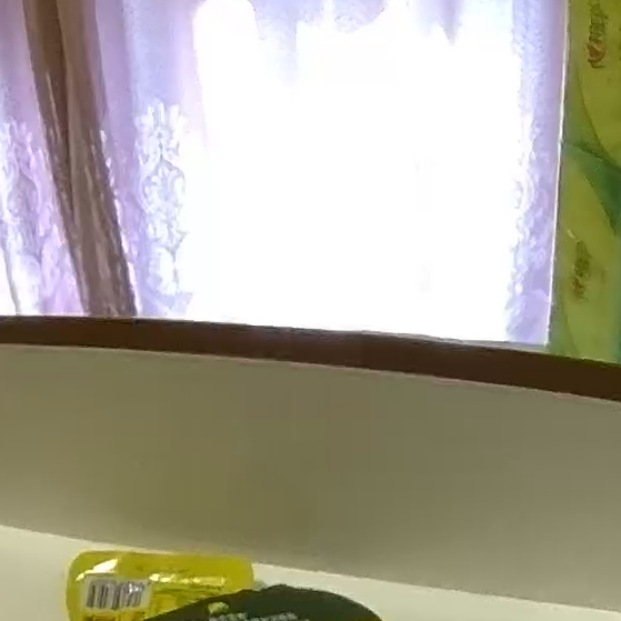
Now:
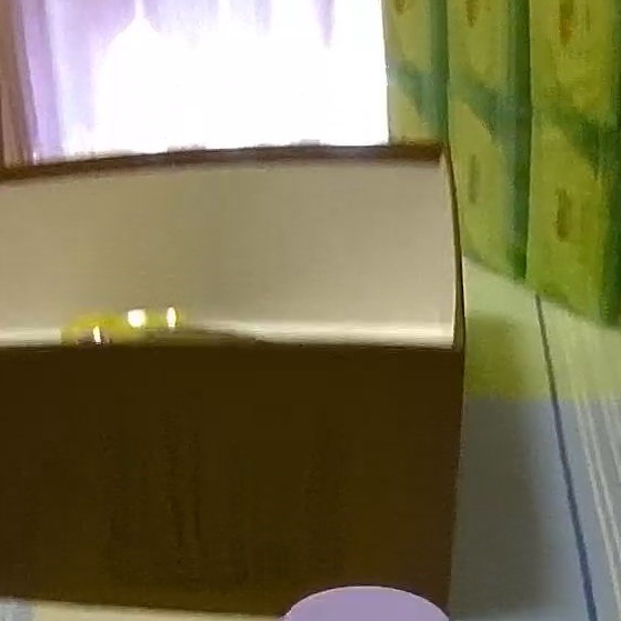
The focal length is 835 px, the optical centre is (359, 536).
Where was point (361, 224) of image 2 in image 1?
[537, 479]
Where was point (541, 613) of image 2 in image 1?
out of view
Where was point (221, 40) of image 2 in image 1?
[324, 14]
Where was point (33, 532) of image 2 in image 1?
out of view
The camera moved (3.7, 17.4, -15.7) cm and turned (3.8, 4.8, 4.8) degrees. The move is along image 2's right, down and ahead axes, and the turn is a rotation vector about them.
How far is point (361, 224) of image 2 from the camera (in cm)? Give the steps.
Same point in image 1: (537, 479)
Lens distortion: too large to triangulate
Depth ≈ 45.7 cm
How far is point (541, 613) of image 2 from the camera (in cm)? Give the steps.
Same point in image 1: out of view, so can't triangulate
Depth ≈ 32.1 cm
